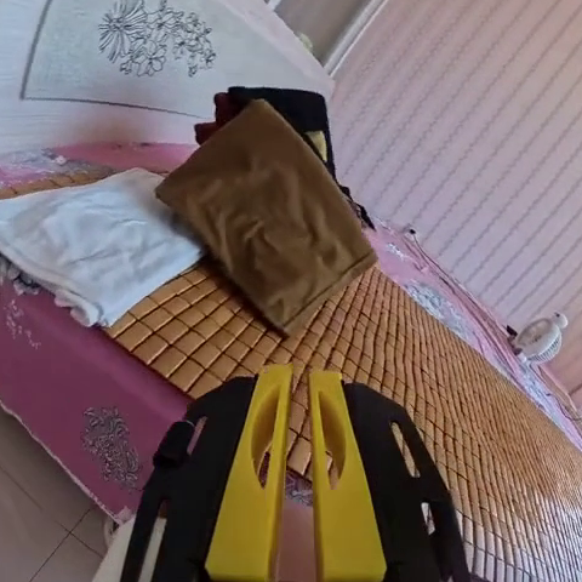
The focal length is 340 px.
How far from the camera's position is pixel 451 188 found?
2.12 m

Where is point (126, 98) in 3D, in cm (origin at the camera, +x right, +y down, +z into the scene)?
(-40.2, -49.5, 74.6)

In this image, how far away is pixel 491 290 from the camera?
2.18 m

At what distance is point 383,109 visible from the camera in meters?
2.13

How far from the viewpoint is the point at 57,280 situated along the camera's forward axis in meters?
0.35

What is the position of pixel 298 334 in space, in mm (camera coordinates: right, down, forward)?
(13, 70, 562)

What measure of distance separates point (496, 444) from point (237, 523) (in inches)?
32.74

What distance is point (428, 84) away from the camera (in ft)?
6.50

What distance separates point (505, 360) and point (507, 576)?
109.8cm

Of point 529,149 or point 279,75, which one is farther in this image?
point 529,149

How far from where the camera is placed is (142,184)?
0.58 meters

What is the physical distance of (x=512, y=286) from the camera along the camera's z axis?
212.2cm

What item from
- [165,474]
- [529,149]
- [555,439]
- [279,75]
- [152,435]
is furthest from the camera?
[529,149]

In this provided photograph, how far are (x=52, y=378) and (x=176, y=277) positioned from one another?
0.752 ft

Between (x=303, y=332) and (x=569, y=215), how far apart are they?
235.9 cm

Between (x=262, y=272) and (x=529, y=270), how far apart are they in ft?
7.48

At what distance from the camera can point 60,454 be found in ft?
1.48

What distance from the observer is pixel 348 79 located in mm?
2135

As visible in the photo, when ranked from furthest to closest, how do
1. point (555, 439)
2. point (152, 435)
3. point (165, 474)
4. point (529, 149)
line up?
point (529, 149) > point (555, 439) > point (152, 435) > point (165, 474)

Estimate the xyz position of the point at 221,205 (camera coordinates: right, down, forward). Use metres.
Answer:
(-0.109, -0.137, 0.536)

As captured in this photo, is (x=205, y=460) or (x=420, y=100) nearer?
(x=205, y=460)

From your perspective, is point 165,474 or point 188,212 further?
point 188,212

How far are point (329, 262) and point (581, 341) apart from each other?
8.468ft
